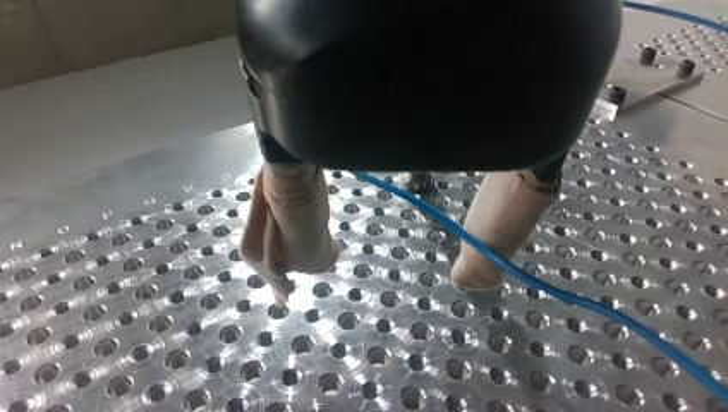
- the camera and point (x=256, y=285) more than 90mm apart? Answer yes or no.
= yes
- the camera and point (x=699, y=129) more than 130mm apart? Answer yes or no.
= yes
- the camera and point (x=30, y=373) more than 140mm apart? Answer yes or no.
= yes
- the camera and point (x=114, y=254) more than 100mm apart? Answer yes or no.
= yes
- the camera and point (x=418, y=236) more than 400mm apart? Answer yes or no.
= no
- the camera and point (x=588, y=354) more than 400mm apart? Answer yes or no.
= no
